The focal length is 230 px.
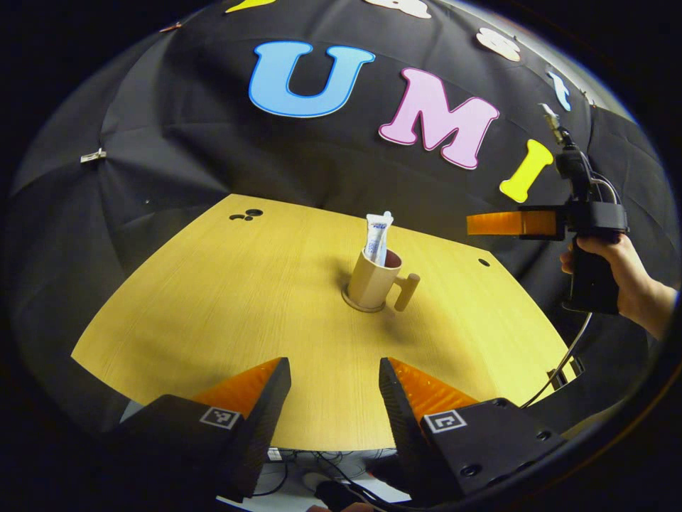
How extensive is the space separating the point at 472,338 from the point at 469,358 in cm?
6.5

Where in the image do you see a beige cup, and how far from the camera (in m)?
(372, 281), 0.379 m

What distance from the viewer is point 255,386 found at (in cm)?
10.2

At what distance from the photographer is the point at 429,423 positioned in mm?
63

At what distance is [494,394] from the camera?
0.848 feet

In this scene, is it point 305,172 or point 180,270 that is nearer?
point 180,270

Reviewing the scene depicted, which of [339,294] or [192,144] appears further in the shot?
[192,144]

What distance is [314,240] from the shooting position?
0.58 metres

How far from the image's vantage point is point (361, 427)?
204mm

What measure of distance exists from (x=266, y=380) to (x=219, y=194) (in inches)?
30.51

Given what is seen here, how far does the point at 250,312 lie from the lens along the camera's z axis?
1.073 ft

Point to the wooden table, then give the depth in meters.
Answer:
(226, 299), 0.336 meters

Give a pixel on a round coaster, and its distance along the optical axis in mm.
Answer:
(354, 305), 401 mm

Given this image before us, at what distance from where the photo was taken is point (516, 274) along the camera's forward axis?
893 millimetres

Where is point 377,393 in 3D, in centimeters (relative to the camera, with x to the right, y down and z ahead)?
(5.0, 21.2, 25.5)

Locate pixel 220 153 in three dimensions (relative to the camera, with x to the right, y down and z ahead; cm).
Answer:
(-38.5, -37.6, 59.2)

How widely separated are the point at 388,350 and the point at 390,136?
0.64m

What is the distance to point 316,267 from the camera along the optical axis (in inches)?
18.84

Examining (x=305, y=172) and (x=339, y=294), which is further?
(x=305, y=172)

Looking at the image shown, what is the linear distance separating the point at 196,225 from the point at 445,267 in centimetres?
70.7

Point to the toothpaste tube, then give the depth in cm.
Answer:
(376, 238), 37.4 cm
